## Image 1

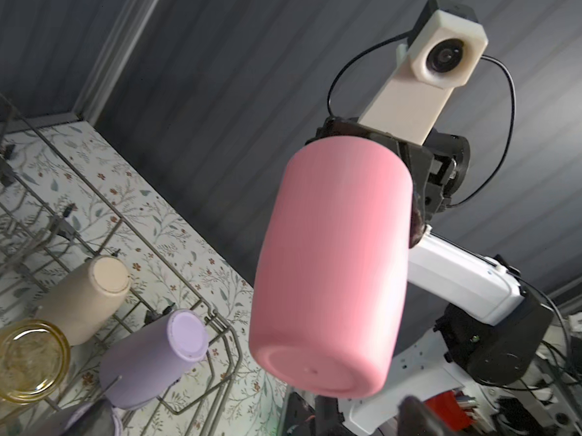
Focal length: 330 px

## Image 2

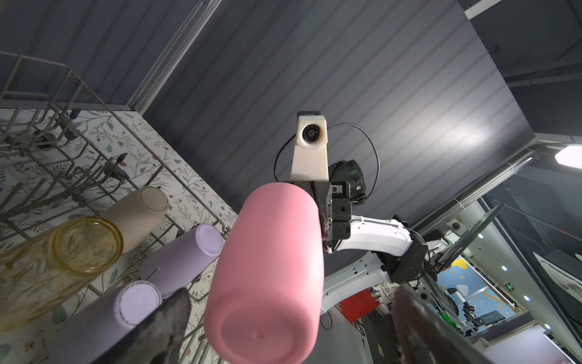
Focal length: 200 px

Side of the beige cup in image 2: left.
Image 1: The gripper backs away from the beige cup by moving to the right.
